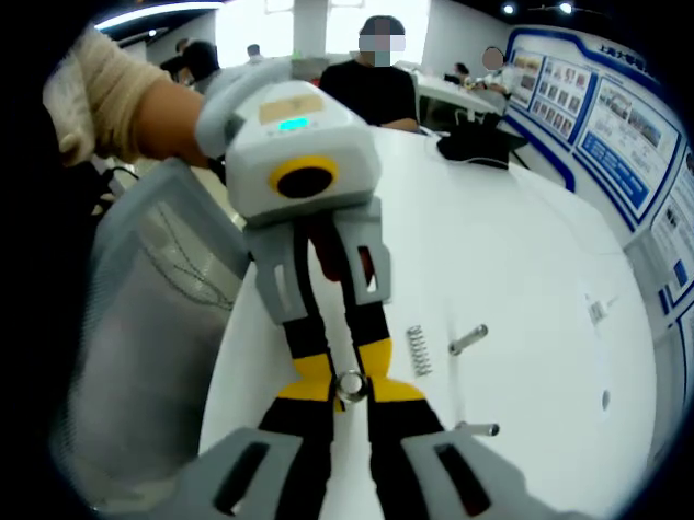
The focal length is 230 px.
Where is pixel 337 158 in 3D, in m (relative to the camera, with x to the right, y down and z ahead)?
(-0.004, -0.039, 0.082)

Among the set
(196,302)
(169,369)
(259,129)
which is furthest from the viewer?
(196,302)

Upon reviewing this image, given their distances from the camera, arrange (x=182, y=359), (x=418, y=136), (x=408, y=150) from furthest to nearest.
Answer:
(x=418, y=136) > (x=408, y=150) > (x=182, y=359)

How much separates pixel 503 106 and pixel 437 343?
8.132ft

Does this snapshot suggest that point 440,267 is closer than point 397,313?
No

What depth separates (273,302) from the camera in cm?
12.5

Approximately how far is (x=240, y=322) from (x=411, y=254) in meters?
0.222

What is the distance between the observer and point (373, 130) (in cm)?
54.6

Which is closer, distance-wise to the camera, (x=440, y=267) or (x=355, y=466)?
(x=355, y=466)

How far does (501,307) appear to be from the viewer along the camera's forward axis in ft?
0.809

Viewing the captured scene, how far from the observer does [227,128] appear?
7.9 centimetres

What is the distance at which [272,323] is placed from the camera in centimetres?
22.6

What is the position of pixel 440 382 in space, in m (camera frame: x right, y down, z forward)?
(0.093, 0.122, 0.193)

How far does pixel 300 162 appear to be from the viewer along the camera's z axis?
3.05 inches

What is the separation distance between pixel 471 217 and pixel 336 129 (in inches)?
13.86

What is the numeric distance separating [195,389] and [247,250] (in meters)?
0.190

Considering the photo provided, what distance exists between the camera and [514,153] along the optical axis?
2.517 m

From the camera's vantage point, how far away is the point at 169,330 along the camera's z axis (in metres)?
0.191

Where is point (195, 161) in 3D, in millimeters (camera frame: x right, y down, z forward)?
(-160, -106, 190)

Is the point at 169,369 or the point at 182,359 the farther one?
the point at 182,359

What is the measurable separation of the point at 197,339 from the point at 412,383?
257 mm

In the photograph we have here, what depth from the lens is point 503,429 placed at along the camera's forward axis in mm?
153

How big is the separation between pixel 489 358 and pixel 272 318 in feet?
0.761
